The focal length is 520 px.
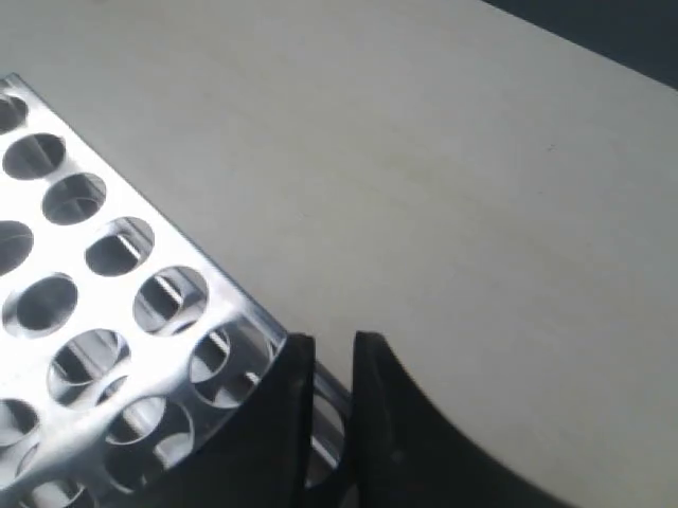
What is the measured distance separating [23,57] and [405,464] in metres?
0.393

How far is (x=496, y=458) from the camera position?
0.679 feet

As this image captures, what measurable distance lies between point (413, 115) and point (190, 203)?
0.472ft

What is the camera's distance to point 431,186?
288 millimetres

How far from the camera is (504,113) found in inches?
12.66

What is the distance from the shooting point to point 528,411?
0.713 feet

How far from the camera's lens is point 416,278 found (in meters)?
0.255

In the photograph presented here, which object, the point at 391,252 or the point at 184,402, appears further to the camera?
the point at 391,252

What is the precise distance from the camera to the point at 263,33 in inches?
14.63

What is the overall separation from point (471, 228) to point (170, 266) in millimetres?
168

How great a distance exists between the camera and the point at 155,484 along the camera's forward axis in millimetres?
63

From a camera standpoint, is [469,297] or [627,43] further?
[627,43]

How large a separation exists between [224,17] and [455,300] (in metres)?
0.270

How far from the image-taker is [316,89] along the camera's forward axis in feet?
1.104

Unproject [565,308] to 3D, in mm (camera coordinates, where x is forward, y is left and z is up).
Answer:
(245, -106, -35)

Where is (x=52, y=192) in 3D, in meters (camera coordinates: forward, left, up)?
(0.173, 0.093, 0.013)

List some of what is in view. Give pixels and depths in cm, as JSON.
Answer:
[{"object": "perforated top plate", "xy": [228, 306], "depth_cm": 14.5}]

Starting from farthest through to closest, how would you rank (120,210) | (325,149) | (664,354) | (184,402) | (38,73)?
1. (38,73)
2. (325,149)
3. (664,354)
4. (120,210)
5. (184,402)
